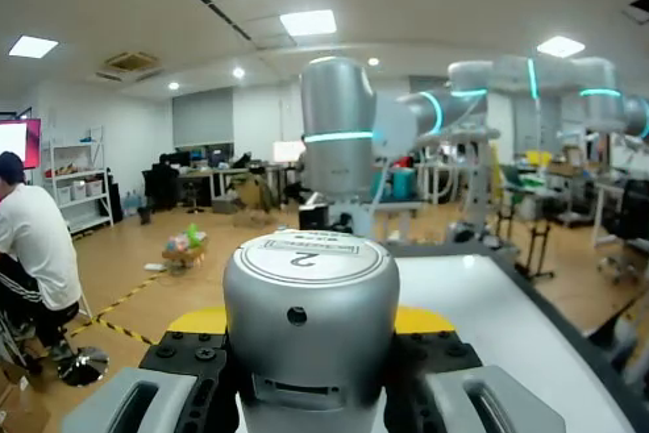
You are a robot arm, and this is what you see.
the grey cylinder near x=337, y=95 aperture needed:
94 millimeters
longest side of the grey cylinder near x=337, y=95:
193 millimeters
